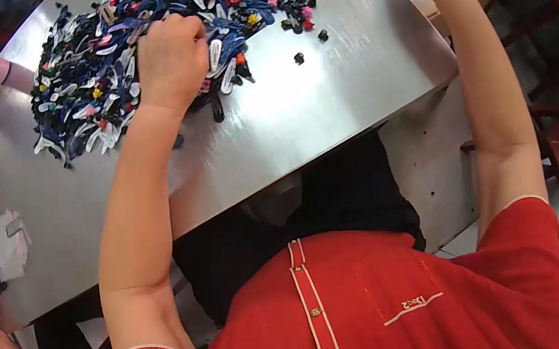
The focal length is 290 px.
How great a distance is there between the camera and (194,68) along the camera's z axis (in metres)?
0.28

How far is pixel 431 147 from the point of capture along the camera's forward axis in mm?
1053

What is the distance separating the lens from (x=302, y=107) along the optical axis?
108.0 cm

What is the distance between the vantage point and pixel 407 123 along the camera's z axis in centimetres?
105.8

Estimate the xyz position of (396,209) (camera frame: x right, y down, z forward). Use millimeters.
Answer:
(202, 58, 466)

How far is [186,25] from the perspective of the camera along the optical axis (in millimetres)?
283

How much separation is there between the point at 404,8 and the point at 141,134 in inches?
15.41

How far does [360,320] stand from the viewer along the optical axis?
234 millimetres

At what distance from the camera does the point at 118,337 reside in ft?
0.73

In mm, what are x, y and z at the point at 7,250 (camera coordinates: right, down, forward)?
(-556, 151, 376)

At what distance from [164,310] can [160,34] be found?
304mm

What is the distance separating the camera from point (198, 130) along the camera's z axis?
351 mm

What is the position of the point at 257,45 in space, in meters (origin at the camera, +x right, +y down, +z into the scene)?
(-0.081, -0.519, 1.070)

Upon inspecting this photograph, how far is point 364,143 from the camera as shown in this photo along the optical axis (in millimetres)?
489
